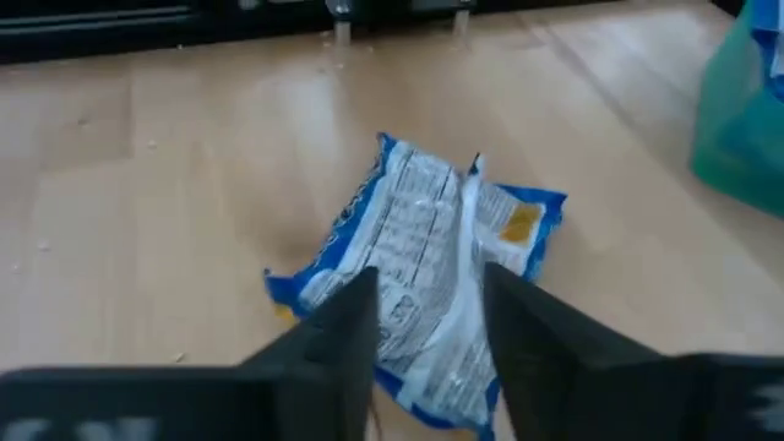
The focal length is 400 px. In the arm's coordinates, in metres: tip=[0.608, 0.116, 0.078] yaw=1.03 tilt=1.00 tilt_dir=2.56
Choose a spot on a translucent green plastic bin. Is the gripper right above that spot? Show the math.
Translucent green plastic bin: at (739, 139)
Where the gripper would land: (408, 371)
Error right in the picture ≈ 0.201 m
Error up in the picture ≈ 0.130 m
Picture right, in the arm's axes = (cos(yaw), sin(yaw)) = (cos(1.03), sin(1.03)) = (0.515, 0.857)
Picture up, in the arm's axes = (-sin(yaw), cos(yaw)) = (-0.857, 0.515)
Move = error right × picture right + error up × picture up = 0.201 × (0.515, 0.857) + 0.130 × (-0.857, 0.515) = (-0.008, 0.239) m
New position = tip + move = (0.608, 0.116) + (-0.008, 0.239) = (0.600, 0.355) m
Distance to move = √((-0.008)² + 0.239²) = 0.239 m
Lined up (within 0.02 m)? 0.239 ≥ 0.02, so no
